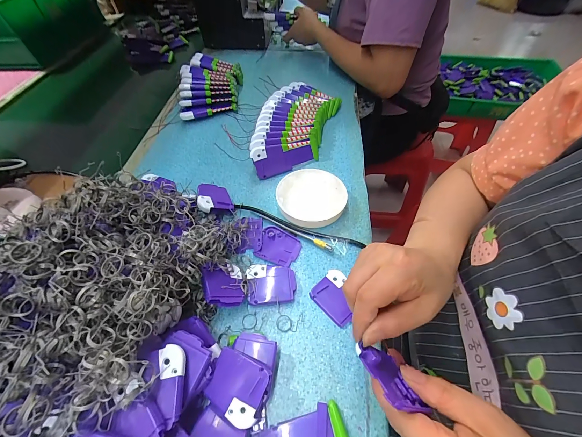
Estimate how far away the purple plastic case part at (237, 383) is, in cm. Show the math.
Endpoints: (251, 357), (226, 420)
True span ~ 6.6 cm
Apparent span = sqrt((251 - 226)**2 + (420 - 357)**2) = 68 px
Focal length ~ 270 px
Distance from the camera = focal length * true span / apparent span = 270 * 6.6 / 68 = 26.2 cm
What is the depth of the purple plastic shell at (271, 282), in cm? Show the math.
Endpoints: (247, 284), (296, 284)
True span ~ 6.3 cm
Apparent span = 296 - 247 = 49 px
Distance from the camera = focal length * true span / apparent span = 270 * 6.3 / 49 = 34.7 cm
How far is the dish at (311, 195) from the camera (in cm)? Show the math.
Endpoints: (275, 198), (347, 198)
True span ~ 11.2 cm
Apparent span = 347 - 275 = 72 px
Distance from the camera = focal length * true span / apparent span = 270 * 11.2 / 72 = 42.0 cm
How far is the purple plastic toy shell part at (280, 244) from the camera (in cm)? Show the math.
Endpoints: (262, 234), (300, 251)
True span ~ 6.0 cm
Apparent span = sqrt((300 - 262)**2 + (251 - 234)**2) = 42 px
Distance from the camera = focal length * true span / apparent span = 270 * 6.0 / 42 = 38.6 cm
